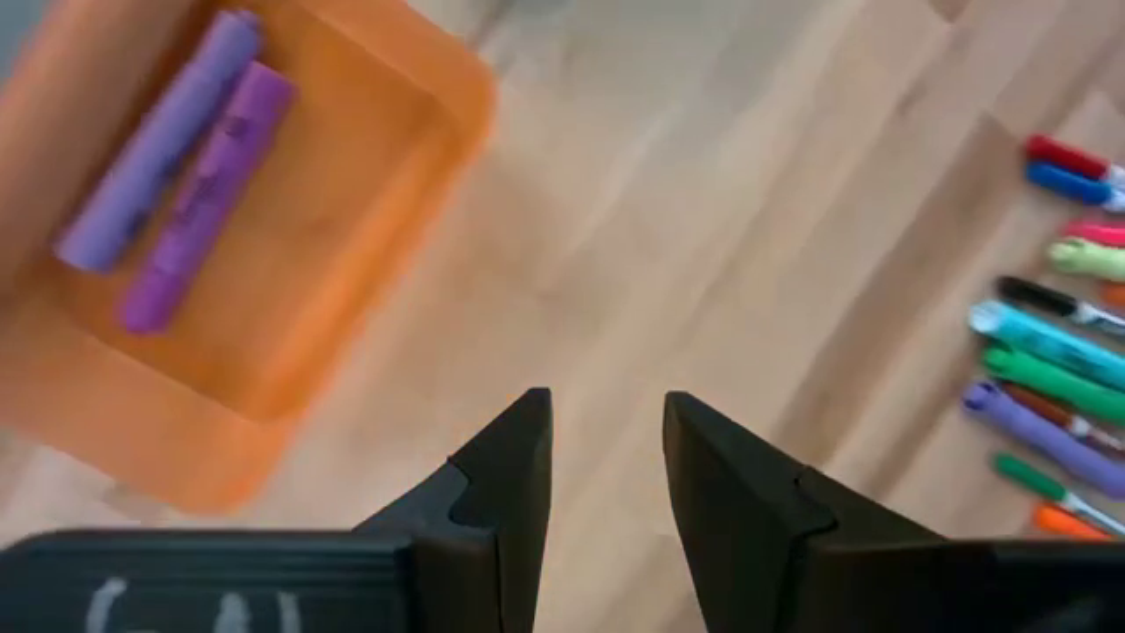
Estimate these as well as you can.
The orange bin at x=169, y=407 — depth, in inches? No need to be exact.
roughly 10 inches
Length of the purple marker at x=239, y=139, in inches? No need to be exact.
roughly 5 inches
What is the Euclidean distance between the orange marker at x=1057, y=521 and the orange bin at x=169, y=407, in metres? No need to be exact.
roughly 0.48 metres
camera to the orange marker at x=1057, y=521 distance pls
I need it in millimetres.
roughly 334 millimetres
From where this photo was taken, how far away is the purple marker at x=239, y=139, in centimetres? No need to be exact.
roughly 23 centimetres
